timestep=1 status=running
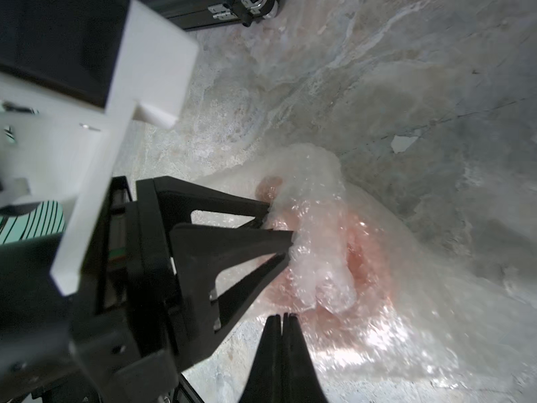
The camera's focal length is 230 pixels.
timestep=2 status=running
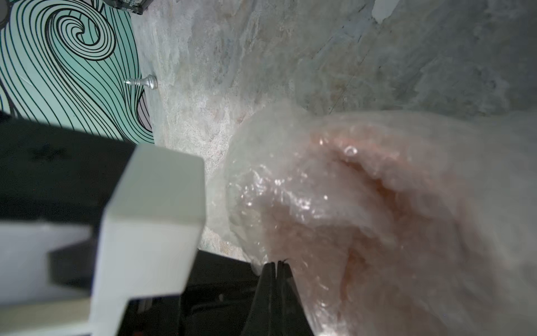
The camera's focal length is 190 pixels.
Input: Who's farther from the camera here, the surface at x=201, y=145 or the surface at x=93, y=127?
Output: The surface at x=93, y=127, it's more distant.
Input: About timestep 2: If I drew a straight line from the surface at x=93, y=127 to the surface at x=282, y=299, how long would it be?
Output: roughly 66.6 cm
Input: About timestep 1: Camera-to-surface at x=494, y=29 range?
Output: The surface at x=494, y=29 sits about 16.2 cm away.
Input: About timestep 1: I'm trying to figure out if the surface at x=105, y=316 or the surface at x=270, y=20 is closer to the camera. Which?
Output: The closer one is the surface at x=105, y=316.
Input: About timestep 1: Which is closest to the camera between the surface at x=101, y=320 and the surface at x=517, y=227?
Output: the surface at x=101, y=320
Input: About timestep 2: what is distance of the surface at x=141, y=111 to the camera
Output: The surface at x=141, y=111 sits about 55.9 cm away.
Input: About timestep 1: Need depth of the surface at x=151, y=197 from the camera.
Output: Depth: 11.7 cm.
